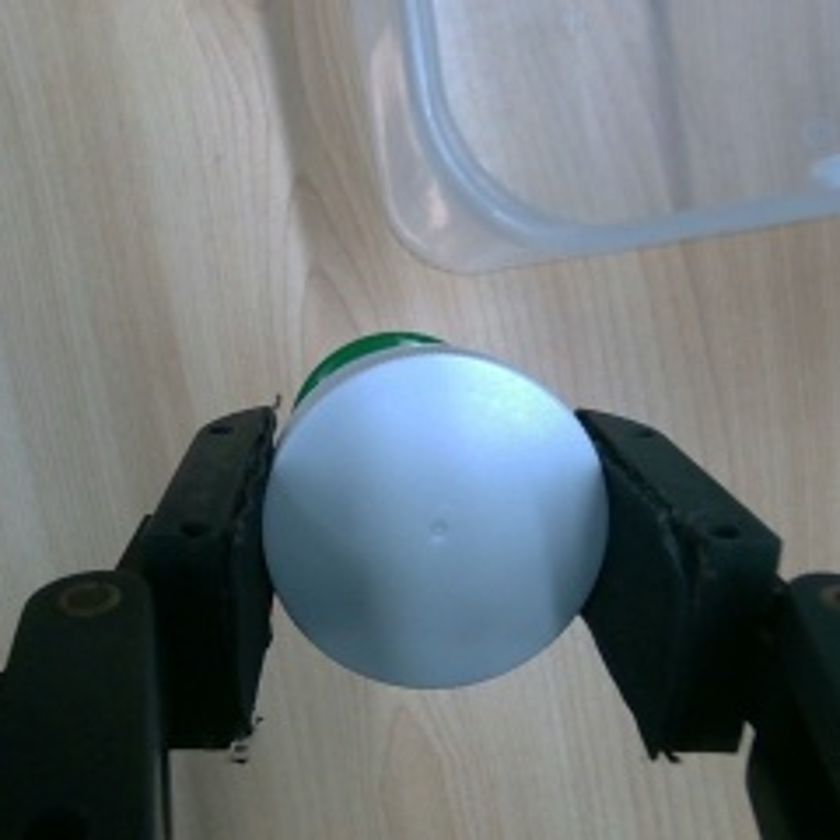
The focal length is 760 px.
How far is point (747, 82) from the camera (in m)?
0.247
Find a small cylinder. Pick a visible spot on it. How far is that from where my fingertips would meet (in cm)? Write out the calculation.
Where the fingertips would meet: pixel (415, 463), depth ~ 11.2 cm
Small cylinder: pixel (428, 516), depth ~ 8.6 cm
Ahead = object depth - fingertip depth = 8.6 - 11.2 = -2.6 cm
Right of the fingertips ~ -0.1 cm
Down from the fingertips ~ 0.4 cm
Total distance = sqrt(ahead**2 + right**2 + down**2) = sqrt((-2.6)**2 + (-0.1)**2 + 0.4**2) = 2.6 cm
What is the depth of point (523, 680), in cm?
25.8
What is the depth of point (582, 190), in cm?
24.5
